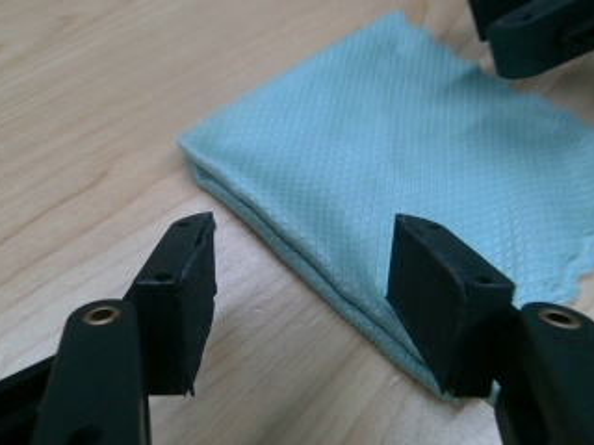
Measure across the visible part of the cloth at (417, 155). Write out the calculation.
Actual size: about 12.7 cm
Edge pixels: (310, 57), (573, 298)
Size in the image = sqrt((573 - 310)^2 + (298 - 57)^2) = 357 px
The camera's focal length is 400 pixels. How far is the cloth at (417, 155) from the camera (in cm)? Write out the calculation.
Depth = focal length * actual size / size in the image = 400 * 12.7 / 357 = 14.2 cm
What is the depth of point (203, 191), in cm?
14.1
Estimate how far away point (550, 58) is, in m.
0.135
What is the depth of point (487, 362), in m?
0.070
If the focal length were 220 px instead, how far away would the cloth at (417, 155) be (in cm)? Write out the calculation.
Depth = focal length * actual size / size in the image = 220 * 12.7 / 357 = 7.8 cm
